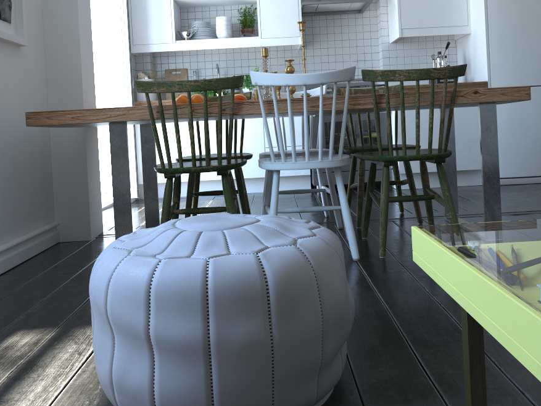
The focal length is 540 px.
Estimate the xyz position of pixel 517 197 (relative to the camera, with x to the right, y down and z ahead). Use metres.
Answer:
(1.75, -0.04, 3.84)

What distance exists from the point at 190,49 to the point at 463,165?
2.61 metres

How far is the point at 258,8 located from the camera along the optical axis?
479cm

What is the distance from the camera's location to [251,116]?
8.56ft

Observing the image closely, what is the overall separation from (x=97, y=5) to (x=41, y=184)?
483 inches

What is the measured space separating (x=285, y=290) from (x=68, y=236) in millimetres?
2420

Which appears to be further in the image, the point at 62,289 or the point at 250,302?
the point at 62,289

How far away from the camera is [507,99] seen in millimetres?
2342

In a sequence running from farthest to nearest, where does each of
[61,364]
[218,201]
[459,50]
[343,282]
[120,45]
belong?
[120,45] > [459,50] > [218,201] > [61,364] > [343,282]

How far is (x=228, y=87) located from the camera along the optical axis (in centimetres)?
227

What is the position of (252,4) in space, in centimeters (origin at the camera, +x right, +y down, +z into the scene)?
(-18, -194, 514)

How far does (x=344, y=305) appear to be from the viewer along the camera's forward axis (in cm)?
117

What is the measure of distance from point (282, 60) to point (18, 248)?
3278 millimetres

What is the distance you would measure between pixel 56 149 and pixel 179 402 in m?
2.39

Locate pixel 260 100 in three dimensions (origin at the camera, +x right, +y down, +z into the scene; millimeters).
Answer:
(-46, -439, 2308)

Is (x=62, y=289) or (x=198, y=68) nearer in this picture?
(x=62, y=289)

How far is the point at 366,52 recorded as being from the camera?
205 inches

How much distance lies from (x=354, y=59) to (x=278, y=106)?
3.14m

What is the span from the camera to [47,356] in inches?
61.7

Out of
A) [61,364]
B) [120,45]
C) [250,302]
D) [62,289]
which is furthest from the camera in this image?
[120,45]

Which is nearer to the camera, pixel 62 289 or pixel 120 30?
pixel 62 289

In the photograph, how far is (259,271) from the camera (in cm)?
107

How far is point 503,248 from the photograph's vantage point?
6626 millimetres
